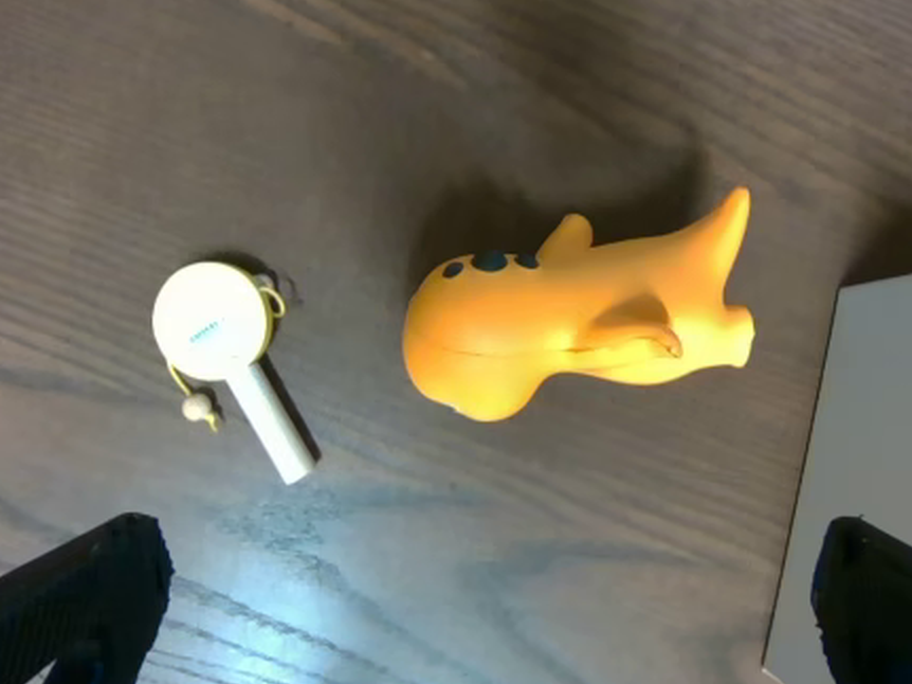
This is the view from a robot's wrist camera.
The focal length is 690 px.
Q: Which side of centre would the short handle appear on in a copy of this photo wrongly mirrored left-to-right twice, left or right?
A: Left.
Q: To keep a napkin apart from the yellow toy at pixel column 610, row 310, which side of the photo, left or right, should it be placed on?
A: Left.
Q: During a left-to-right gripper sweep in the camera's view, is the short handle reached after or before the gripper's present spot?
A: Before.
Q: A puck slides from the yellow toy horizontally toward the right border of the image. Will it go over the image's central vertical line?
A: No.
